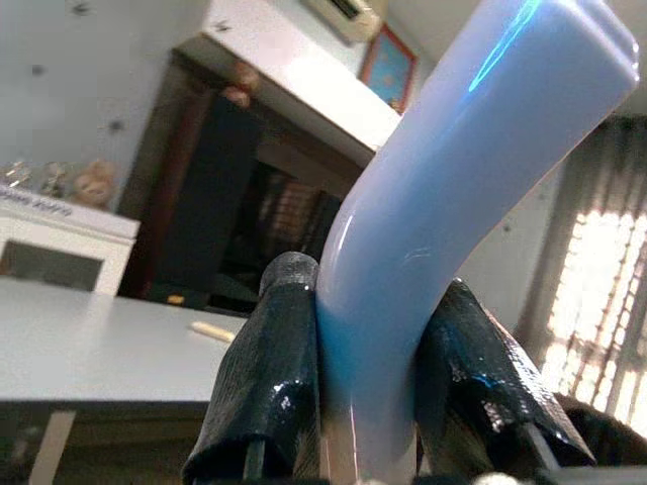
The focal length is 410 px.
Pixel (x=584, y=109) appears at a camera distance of 6.0 cm.
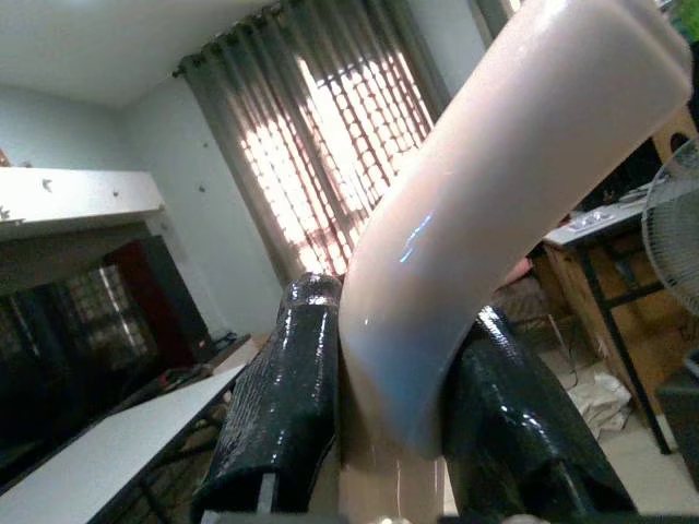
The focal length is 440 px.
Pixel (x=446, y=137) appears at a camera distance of 6.3 cm.
